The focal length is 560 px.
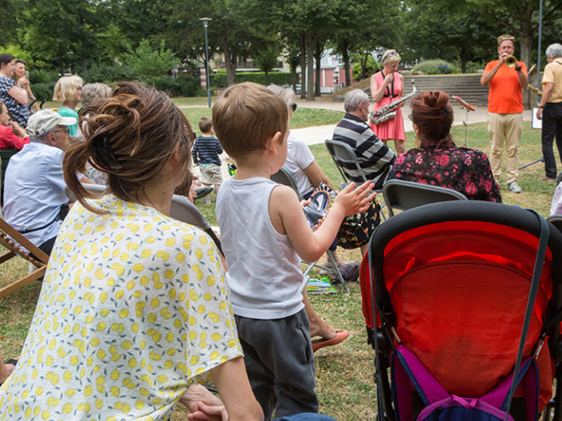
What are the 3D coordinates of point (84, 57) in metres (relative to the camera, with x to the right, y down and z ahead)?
(-17.27, -13.50, 49.89)

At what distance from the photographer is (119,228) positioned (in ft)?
4.21

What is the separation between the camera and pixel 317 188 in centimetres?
431

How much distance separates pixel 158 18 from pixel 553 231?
54591 mm

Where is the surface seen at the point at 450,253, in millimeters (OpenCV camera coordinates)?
(511, 129, 1644)

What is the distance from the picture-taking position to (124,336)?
1.23 meters

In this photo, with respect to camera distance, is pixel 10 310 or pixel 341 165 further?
pixel 341 165

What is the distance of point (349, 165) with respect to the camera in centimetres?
507

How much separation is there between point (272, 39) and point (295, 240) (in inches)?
1726

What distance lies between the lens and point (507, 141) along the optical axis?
7893mm

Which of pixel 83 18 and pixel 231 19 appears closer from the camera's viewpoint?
pixel 231 19

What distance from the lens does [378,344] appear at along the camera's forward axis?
5.85 feet

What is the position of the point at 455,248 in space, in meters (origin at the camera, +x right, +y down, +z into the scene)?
(0.52, 0.11, 1.63)

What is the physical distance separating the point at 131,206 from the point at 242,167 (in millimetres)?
850

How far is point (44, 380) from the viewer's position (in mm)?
1221

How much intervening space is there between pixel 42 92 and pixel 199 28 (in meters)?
13.3

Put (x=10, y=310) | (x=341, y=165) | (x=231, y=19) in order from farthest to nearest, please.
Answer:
(x=231, y=19) → (x=341, y=165) → (x=10, y=310)

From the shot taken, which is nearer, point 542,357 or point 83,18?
point 542,357

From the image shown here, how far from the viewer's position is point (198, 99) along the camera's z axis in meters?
37.0

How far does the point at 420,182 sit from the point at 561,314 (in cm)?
212

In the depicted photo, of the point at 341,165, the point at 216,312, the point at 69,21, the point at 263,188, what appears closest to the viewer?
the point at 216,312

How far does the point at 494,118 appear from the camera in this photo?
786cm

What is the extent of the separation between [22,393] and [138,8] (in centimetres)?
5552
